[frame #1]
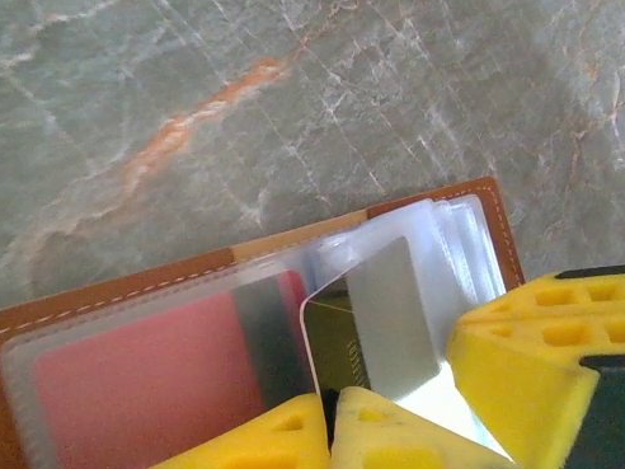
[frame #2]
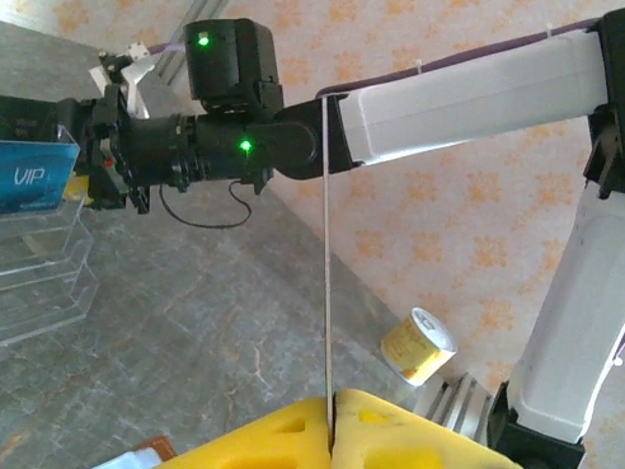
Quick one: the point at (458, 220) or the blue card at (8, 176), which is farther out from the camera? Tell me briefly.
The point at (458, 220) is further.

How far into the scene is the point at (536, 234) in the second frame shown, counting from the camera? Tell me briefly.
Looks like 69.0 centimetres.

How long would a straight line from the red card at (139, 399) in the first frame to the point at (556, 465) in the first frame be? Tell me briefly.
That's roughly 9.1 centimetres.

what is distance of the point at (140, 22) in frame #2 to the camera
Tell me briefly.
About 81.2 centimetres from the camera.

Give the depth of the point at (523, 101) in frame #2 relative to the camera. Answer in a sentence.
The camera is 33.5 centimetres from the point at (523, 101) in frame #2.

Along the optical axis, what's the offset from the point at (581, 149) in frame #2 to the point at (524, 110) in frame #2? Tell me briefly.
-31.7 centimetres.

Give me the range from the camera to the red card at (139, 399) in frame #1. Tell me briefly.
9.4 centimetres from the camera.

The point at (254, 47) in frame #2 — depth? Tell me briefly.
Maybe 38.9 centimetres.

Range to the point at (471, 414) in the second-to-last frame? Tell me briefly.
Roughly 14.0 centimetres.

